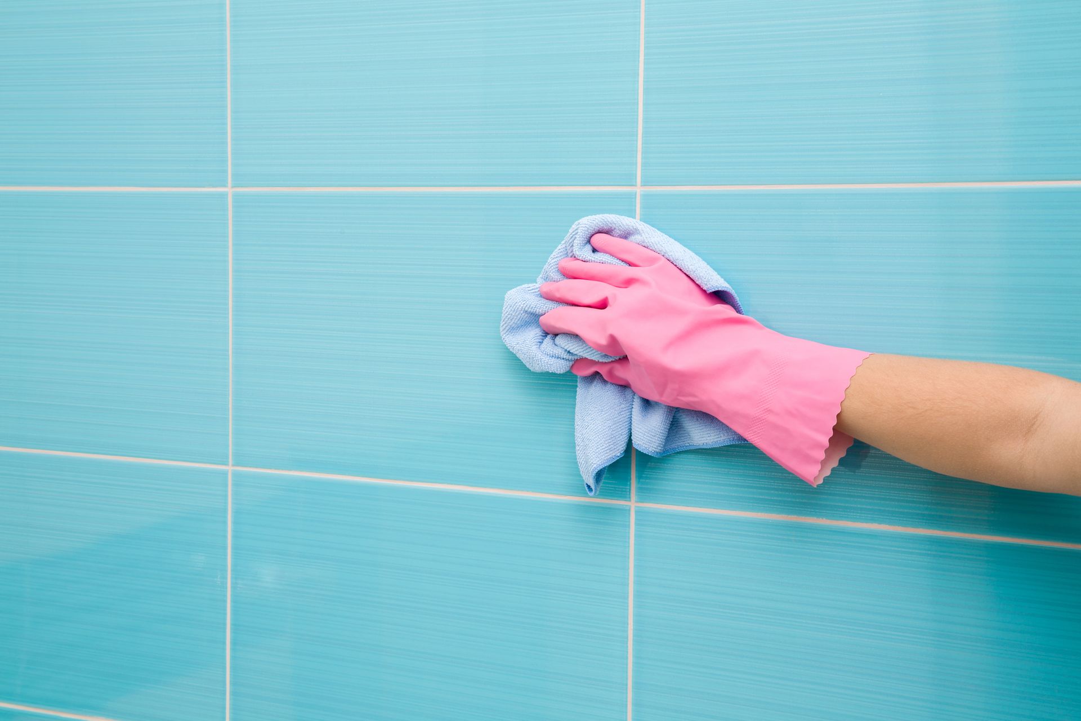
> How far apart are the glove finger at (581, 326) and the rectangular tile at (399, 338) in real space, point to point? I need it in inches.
6.8
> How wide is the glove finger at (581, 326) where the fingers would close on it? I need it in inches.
0.9
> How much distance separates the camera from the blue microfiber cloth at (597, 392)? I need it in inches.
25.2
